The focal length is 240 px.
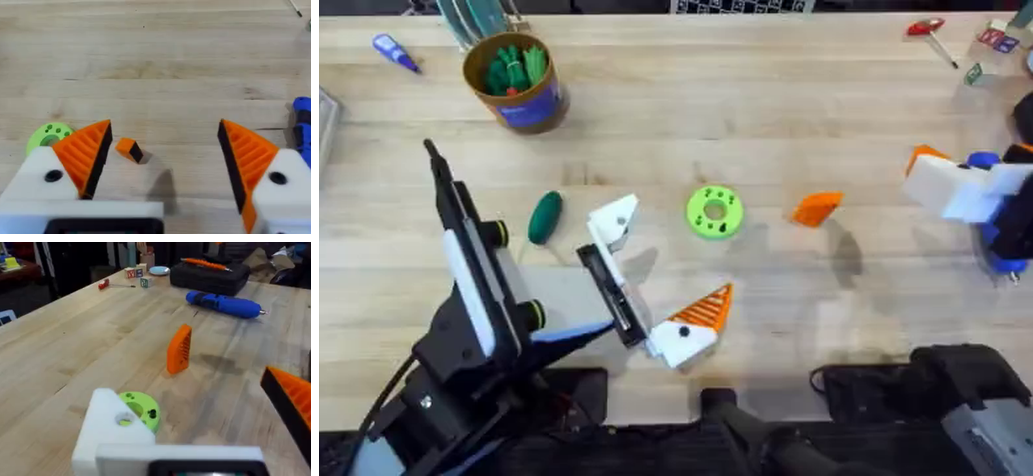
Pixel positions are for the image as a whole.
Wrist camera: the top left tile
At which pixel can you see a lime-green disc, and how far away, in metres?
(49, 136), 0.439 metres

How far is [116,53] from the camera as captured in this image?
1.712 feet

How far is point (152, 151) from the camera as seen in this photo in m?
0.427

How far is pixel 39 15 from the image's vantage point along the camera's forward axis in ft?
1.950

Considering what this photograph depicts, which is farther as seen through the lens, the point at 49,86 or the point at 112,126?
the point at 49,86

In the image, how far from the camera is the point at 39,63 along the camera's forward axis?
53.2cm

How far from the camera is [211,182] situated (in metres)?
0.397

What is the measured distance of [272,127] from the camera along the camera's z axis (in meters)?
0.423

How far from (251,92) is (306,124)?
11.2 cm

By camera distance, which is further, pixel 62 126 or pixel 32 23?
pixel 32 23

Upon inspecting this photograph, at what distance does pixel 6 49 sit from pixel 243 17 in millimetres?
553

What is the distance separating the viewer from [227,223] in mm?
371

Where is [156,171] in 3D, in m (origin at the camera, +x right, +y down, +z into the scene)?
(0.001, 0.095, 0.412)

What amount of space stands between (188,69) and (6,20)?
478mm

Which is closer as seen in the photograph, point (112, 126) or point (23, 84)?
point (112, 126)

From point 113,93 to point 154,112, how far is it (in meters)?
0.097

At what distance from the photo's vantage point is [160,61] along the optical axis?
1.649 feet

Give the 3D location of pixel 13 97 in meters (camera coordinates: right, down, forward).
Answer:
(-0.298, -0.042, 0.503)
